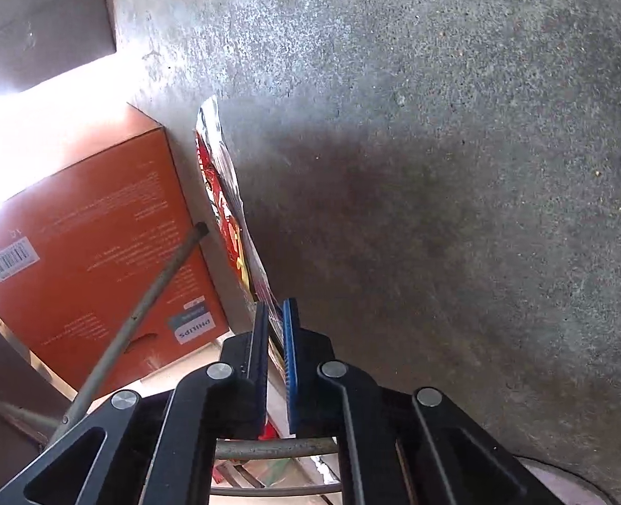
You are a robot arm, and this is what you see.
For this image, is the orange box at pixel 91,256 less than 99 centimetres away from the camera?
Yes.
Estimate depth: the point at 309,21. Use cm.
~10.4 centimetres.
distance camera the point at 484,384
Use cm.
~12.3 centimetres.
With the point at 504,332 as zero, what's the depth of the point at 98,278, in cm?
~33.2 centimetres.
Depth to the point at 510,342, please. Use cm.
~10.1 centimetres.
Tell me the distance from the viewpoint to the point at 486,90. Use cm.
~6.7 centimetres.
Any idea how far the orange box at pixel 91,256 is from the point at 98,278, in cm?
~4.7 centimetres.
